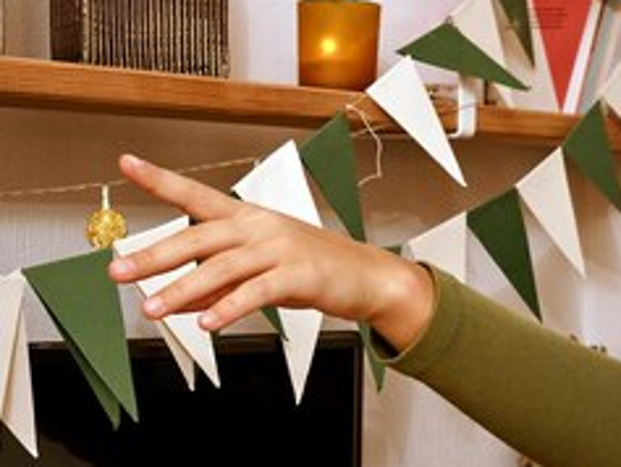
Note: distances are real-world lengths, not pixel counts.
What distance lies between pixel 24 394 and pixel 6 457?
4.1 inches

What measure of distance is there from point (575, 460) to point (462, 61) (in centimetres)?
66

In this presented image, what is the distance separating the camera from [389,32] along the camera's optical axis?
5.95 feet

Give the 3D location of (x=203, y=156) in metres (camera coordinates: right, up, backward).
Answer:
(-0.11, 0.08, -1.72)

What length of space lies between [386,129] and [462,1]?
0.68 ft

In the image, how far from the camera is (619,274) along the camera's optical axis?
2.08 metres

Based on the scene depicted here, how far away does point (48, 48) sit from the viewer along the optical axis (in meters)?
1.62

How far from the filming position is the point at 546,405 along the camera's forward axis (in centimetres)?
103

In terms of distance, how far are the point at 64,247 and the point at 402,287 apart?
0.69m

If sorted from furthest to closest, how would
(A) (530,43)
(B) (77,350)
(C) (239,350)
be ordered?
1. (A) (530,43)
2. (C) (239,350)
3. (B) (77,350)

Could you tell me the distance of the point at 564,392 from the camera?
104 cm

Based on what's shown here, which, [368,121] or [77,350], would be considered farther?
[368,121]

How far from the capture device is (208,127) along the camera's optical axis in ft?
5.64

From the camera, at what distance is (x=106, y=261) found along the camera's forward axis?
1.26 meters

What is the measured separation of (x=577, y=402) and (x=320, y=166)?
44 centimetres

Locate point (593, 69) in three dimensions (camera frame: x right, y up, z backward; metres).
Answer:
(0.33, 0.19, -1.89)

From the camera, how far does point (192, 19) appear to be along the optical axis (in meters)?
1.55

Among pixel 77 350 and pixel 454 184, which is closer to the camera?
pixel 77 350

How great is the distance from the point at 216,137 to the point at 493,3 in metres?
0.38

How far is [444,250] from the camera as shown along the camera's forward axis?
1.62 meters

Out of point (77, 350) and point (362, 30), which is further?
point (362, 30)

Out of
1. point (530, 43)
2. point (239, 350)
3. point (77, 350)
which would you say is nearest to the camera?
point (77, 350)

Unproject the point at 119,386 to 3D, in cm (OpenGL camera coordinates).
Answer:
(-14, -12, -125)
